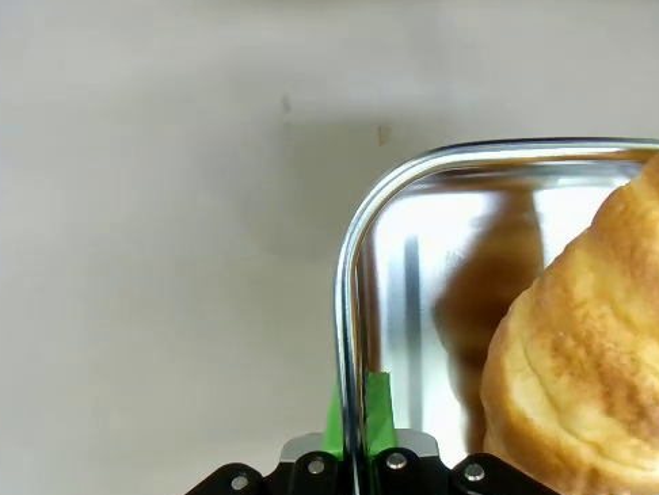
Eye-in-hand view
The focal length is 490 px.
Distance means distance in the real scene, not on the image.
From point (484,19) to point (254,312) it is 229 mm.
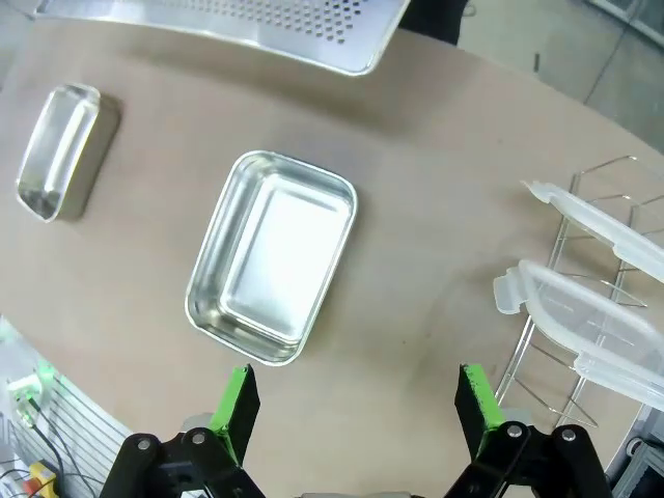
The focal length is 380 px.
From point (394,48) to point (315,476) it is 492 mm.
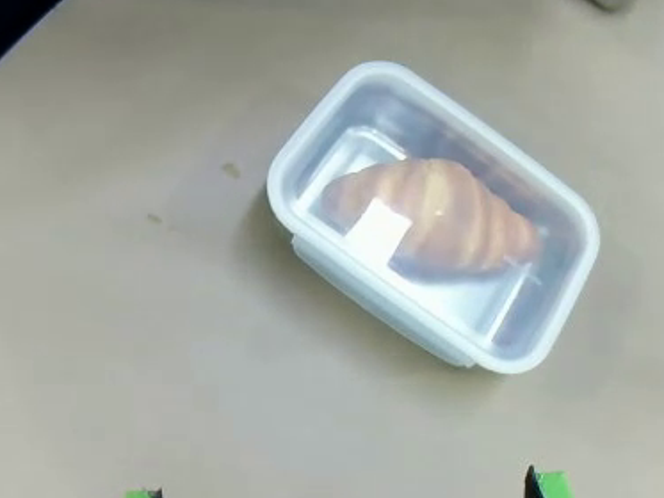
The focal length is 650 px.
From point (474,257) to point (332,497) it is 172 mm.
